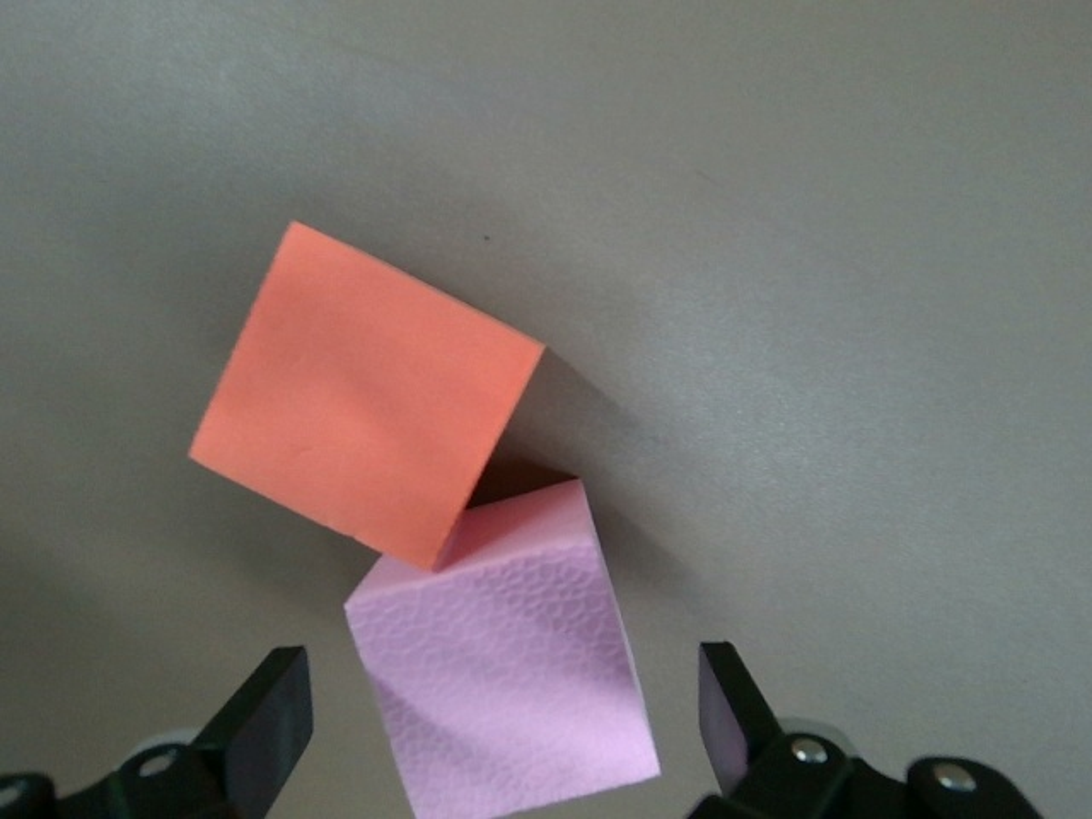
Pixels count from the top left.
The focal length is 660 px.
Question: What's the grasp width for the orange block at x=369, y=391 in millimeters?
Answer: around 61 mm

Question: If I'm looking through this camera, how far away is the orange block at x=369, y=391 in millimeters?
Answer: around 146 mm

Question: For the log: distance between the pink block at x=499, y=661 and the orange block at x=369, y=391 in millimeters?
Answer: around 66 mm

